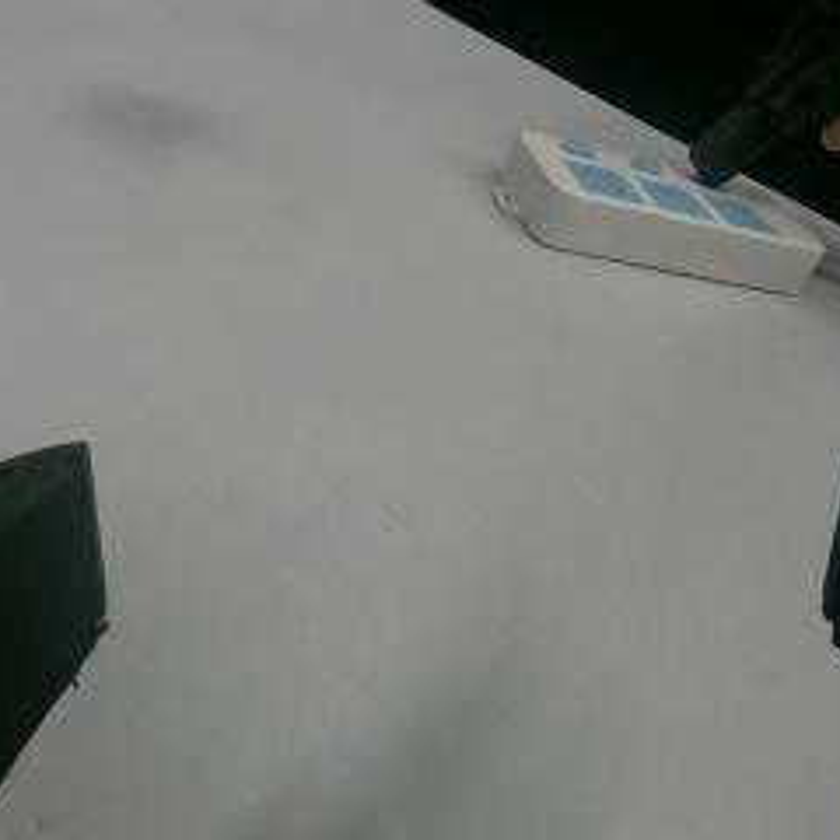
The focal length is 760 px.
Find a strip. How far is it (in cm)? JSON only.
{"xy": [656, 211], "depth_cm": 35.5}
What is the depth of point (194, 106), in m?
0.350
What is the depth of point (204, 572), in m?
0.175
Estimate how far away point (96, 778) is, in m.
0.137
